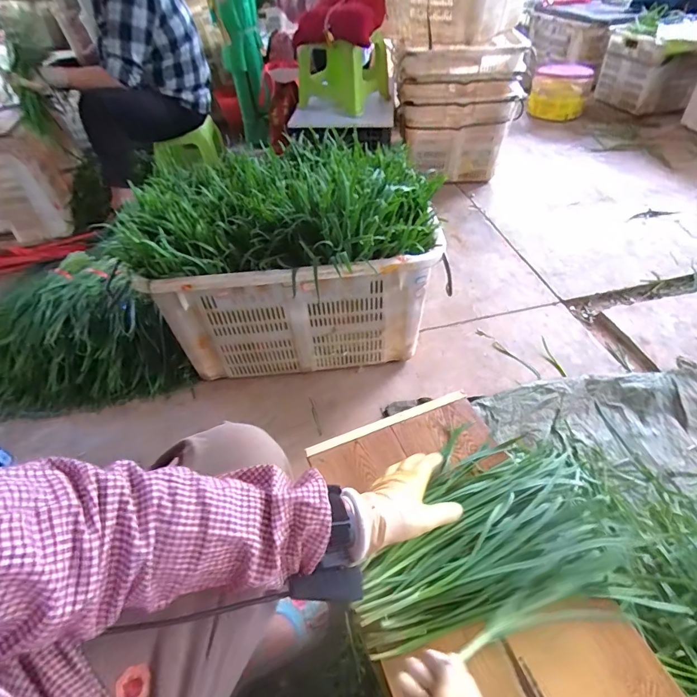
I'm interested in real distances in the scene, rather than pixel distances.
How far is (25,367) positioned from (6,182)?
0.975 meters

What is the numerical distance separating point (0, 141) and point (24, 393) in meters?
1.048

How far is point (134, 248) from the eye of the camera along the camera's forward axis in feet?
2.596

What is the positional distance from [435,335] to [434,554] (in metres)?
0.740

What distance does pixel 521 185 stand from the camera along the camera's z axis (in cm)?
172.2

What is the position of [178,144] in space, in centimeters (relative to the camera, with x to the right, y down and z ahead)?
(-67.5, -81.0, 163.0)

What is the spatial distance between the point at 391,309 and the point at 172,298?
1.545 feet

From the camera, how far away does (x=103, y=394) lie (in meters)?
1.057

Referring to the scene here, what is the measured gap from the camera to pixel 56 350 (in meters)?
1.085

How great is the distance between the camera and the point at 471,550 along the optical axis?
0.537m

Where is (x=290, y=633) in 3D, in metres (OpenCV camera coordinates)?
(-0.099, 0.485, 0.698)

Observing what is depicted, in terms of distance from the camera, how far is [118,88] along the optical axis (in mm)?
1447

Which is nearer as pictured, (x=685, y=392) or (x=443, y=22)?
(x=685, y=392)

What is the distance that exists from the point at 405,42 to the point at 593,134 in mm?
1190

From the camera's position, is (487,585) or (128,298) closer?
(487,585)

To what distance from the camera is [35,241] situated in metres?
1.602

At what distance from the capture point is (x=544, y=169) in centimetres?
179.1

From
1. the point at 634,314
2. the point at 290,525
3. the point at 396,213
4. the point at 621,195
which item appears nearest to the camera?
the point at 290,525

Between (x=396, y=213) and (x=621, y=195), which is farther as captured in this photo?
(x=621, y=195)

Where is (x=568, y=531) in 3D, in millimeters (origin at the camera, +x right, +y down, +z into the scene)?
(299, 250, 559)

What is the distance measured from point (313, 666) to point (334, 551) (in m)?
0.412

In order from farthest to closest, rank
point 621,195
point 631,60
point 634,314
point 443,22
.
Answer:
1. point 631,60
2. point 621,195
3. point 443,22
4. point 634,314

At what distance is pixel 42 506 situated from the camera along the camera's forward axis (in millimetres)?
268
